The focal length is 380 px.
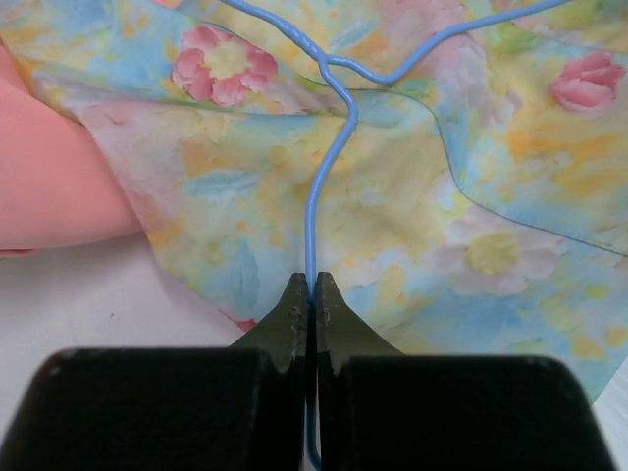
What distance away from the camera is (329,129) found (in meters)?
0.150

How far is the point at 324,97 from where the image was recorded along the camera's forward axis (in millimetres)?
180

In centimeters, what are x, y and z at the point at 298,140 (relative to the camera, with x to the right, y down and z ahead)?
(-0.6, -3.6, 14.6)

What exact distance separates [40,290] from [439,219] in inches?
7.71

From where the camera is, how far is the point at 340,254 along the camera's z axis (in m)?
0.164

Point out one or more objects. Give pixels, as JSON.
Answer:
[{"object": "blue wire hanger", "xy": [351, 118]}]

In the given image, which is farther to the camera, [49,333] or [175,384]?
[49,333]

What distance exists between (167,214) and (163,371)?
0.128 meters

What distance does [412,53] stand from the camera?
0.573ft

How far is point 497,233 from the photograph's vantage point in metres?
0.177

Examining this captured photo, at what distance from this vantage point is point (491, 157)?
0.185 metres

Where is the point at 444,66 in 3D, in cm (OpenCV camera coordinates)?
(5.8, -7.6, 17.0)

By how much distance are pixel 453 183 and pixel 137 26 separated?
6.25 inches

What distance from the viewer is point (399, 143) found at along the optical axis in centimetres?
16.2

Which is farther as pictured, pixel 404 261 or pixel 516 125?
pixel 516 125

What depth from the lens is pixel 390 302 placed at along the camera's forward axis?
0.165 metres

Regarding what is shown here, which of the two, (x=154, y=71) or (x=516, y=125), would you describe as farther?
(x=516, y=125)

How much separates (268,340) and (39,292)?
0.163 meters
